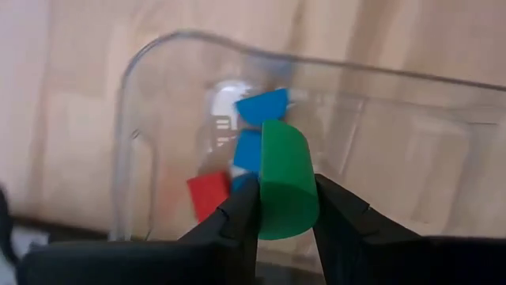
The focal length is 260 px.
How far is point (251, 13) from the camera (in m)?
0.20
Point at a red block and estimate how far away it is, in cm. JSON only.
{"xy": [209, 185], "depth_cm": 19.5}
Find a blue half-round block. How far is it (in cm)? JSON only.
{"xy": [261, 108], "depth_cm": 19.0}
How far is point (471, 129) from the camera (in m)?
0.21
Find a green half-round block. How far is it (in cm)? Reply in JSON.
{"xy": [288, 194], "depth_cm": 8.2}
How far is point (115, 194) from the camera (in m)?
0.23
